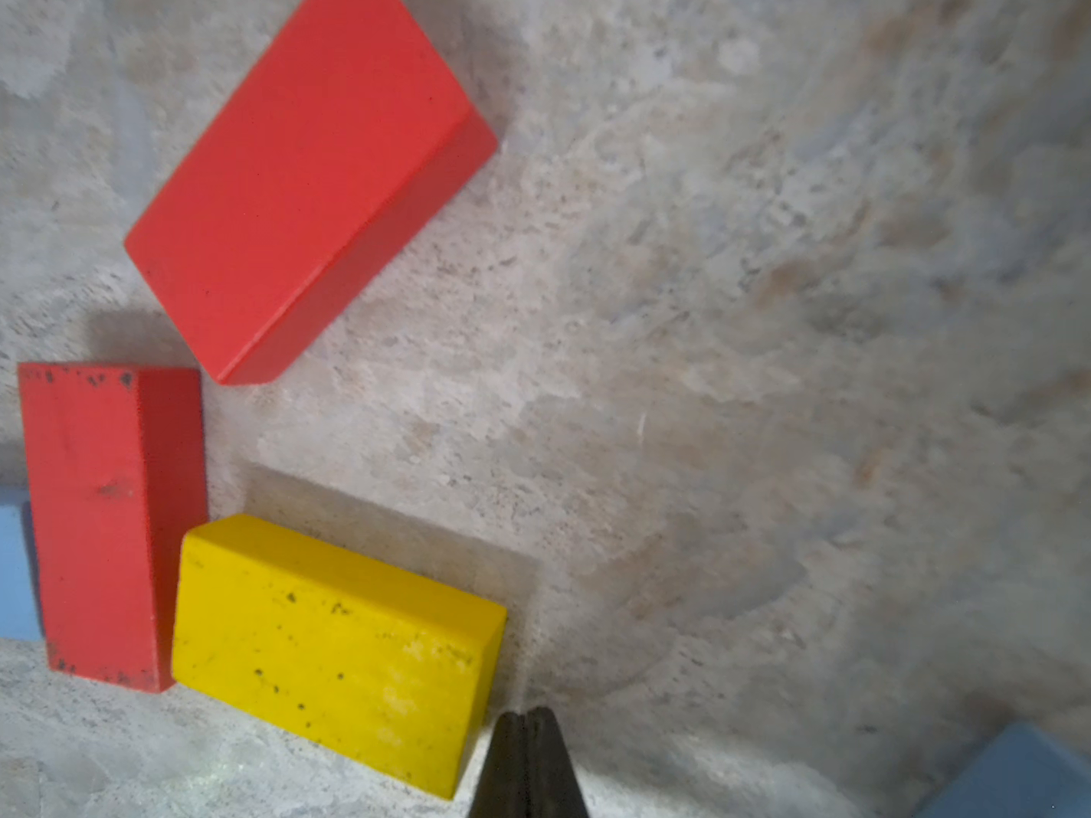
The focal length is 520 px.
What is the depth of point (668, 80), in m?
0.080
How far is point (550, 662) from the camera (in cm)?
9.9
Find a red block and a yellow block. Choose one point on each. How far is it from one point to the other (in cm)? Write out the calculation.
Red block: pixel (110, 421), depth ≈ 9.9 cm
Yellow block: pixel (351, 651), depth ≈ 9.2 cm
Difference in the image plane ≈ 6.2 cm
Depth difference = 9.9 - 9.2 = 0.7 cm
Straight-line distance = sqrt(difference in the image plane^2 + depth difference^2) = sqrt(6.2^2 + 0.7^2) = 6.2 cm
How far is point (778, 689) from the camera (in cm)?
8.9
